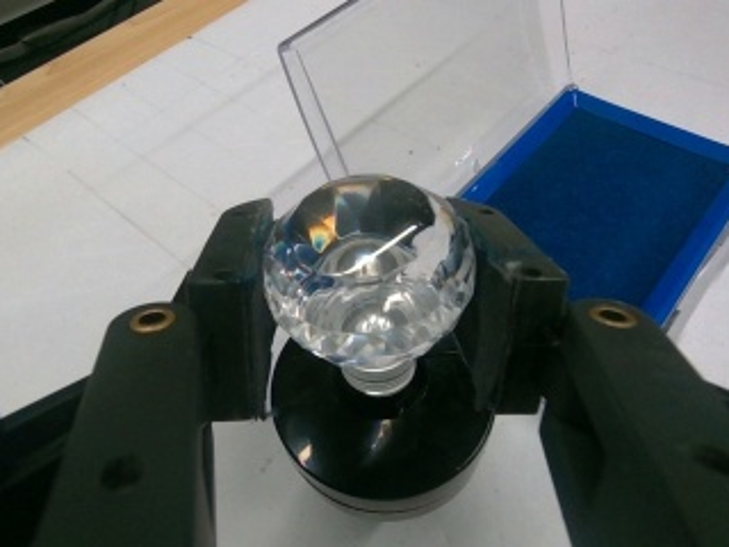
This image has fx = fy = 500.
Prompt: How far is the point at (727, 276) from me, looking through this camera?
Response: It's 7.5 in away.

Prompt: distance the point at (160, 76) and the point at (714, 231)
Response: I get 11.3 in.

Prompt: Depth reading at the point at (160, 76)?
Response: The camera is 11.3 in from the point at (160, 76).

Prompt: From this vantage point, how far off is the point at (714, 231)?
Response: Somewhere near 7.3 in.

